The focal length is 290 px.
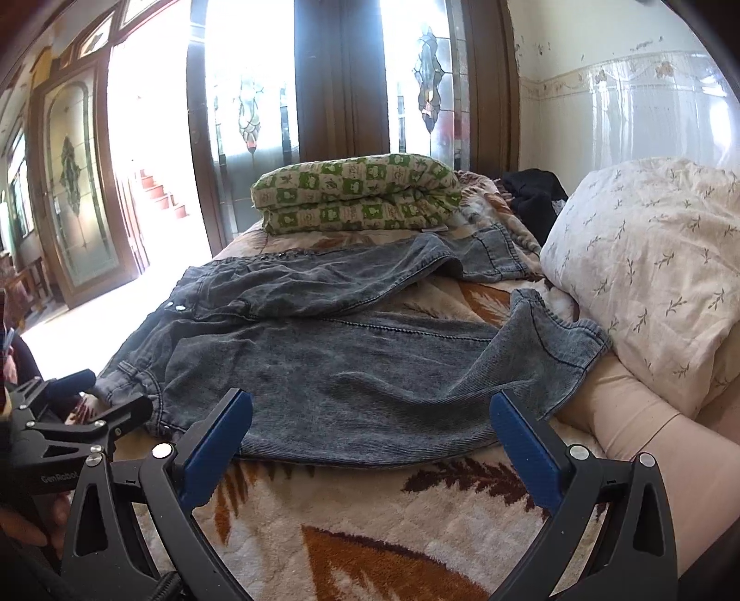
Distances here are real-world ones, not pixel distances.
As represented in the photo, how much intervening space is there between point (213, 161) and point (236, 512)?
5.190 feet

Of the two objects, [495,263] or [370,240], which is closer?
[495,263]

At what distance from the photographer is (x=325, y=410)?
235mm

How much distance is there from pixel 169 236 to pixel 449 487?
2483 mm

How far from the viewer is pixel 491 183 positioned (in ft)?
2.247

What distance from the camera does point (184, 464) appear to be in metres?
0.060

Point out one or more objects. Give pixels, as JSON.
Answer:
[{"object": "white floral pillow", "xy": [647, 268]}]

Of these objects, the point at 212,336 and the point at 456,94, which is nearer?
the point at 212,336

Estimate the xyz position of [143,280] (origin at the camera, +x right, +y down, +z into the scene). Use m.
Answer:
(-1.558, -0.191, 1.518)

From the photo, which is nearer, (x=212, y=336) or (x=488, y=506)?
(x=488, y=506)

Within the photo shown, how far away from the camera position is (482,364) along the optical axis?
0.253 m

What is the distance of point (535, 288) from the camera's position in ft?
1.302

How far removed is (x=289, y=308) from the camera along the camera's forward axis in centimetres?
32.5

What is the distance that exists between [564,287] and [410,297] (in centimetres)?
23.2

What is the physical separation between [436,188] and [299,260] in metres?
0.341

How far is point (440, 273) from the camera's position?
0.438 meters

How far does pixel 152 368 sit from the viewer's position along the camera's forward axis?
23.4cm

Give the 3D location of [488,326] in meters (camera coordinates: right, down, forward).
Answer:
(0.143, 0.022, 0.316)
